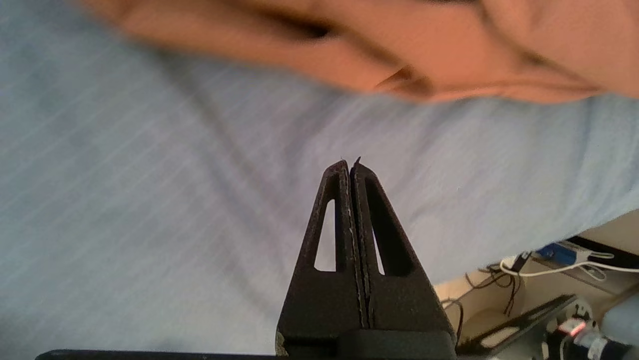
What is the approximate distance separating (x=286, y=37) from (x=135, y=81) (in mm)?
70

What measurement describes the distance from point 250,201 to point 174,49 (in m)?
0.09

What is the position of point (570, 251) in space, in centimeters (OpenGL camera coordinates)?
(94.5, -25.4, -121.0)

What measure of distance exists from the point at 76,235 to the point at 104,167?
0.111ft

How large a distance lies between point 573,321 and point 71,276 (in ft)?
2.08

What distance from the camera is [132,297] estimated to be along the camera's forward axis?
170 mm

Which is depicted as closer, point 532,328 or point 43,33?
point 43,33

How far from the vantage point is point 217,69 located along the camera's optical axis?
0.527ft

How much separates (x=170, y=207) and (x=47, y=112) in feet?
0.21

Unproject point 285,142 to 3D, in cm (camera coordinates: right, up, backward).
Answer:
(-2.0, 2.5, -19.1)

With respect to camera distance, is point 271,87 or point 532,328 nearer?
point 271,87

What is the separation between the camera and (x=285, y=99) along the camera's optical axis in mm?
184

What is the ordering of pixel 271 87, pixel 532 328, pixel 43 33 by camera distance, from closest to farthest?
1. pixel 43 33
2. pixel 271 87
3. pixel 532 328

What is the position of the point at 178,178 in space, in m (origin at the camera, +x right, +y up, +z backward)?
(-0.072, 0.003, -0.164)

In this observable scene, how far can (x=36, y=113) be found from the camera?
12.9cm

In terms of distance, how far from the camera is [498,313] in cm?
126.7

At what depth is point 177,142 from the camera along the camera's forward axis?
159 millimetres

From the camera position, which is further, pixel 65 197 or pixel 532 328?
pixel 532 328

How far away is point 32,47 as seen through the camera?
124 mm

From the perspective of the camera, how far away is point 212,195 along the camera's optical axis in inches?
6.91

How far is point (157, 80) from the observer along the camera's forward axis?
148 millimetres

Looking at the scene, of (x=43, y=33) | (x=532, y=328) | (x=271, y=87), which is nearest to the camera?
(x=43, y=33)

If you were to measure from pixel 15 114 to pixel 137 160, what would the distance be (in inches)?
1.78
